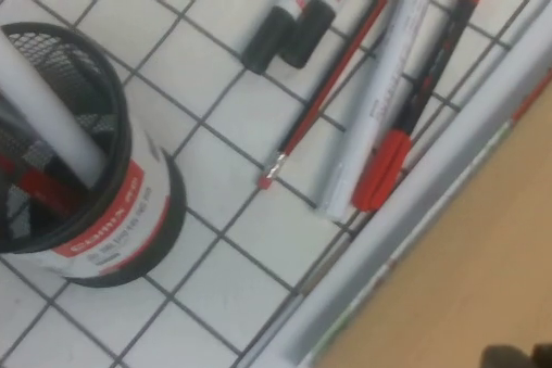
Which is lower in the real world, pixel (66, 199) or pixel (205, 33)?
pixel (205, 33)
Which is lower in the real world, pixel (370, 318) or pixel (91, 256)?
pixel (370, 318)
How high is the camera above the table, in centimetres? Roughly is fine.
31 cm
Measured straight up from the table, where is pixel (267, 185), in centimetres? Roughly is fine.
0 cm
